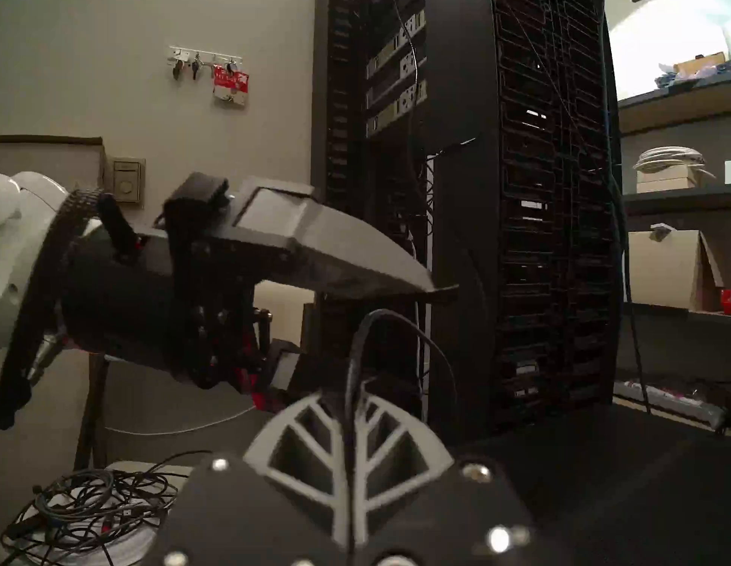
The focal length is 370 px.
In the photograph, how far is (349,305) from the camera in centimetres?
110.6

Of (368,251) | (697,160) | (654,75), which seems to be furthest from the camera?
(654,75)

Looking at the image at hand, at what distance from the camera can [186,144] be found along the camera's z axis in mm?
994

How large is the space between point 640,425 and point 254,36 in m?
1.357

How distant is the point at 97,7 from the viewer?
2.755 ft

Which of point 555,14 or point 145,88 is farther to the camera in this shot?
point 145,88

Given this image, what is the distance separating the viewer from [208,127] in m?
1.020

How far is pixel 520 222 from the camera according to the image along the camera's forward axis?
19.32 inches

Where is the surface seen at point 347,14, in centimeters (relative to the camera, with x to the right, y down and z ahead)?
(-5.0, -81.7, 103.9)

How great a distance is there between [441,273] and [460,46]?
0.339 metres

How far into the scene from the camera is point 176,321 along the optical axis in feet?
0.492

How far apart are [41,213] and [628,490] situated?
528 millimetres

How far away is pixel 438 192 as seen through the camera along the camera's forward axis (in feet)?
1.869

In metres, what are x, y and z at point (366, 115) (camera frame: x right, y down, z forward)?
(0.006, -0.498, 1.066)

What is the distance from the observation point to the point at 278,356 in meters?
0.206

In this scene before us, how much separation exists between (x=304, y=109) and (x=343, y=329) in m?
0.715

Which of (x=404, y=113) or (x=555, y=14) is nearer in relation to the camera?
(x=555, y=14)

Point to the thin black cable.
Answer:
(382, 313)
